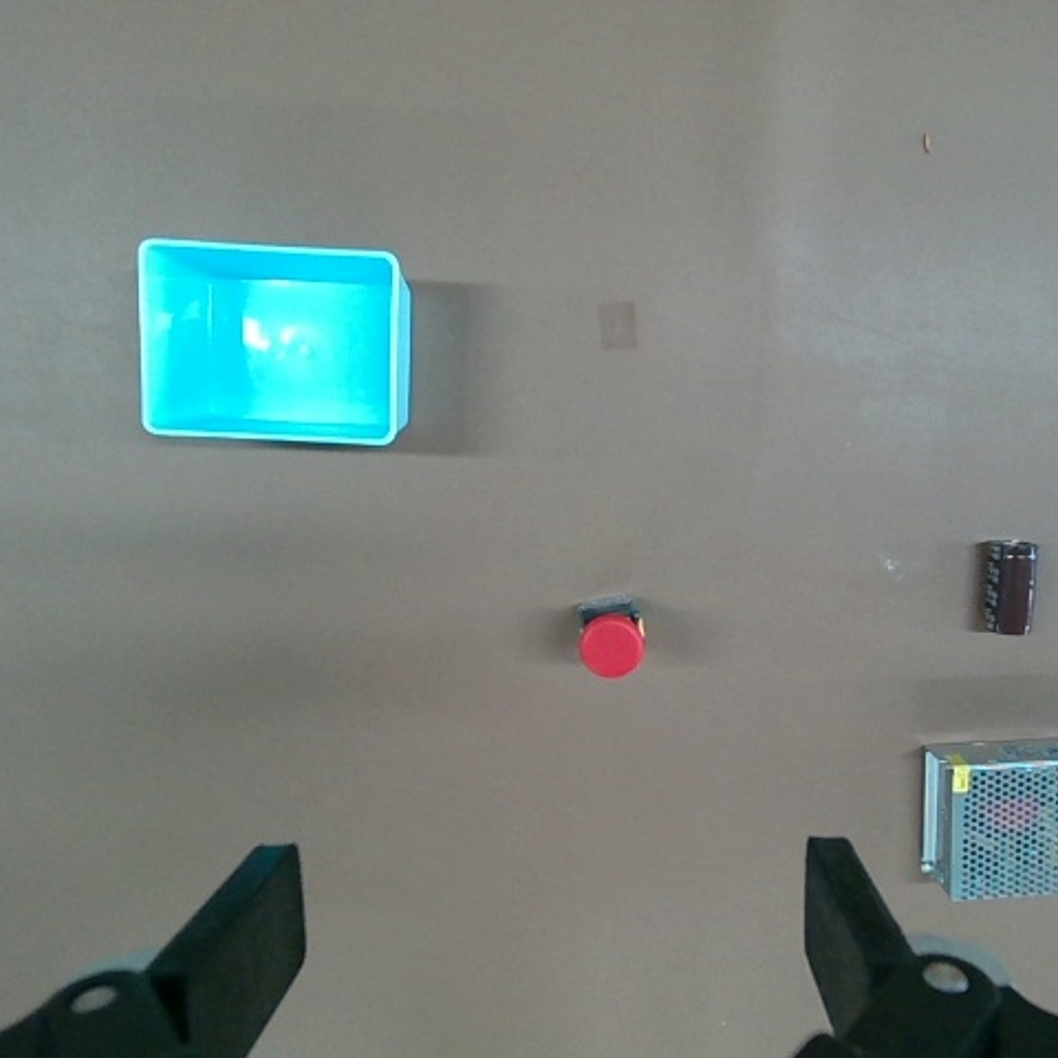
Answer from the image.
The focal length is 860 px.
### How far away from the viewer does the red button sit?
510 millimeters or so.

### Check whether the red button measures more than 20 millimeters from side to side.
Yes

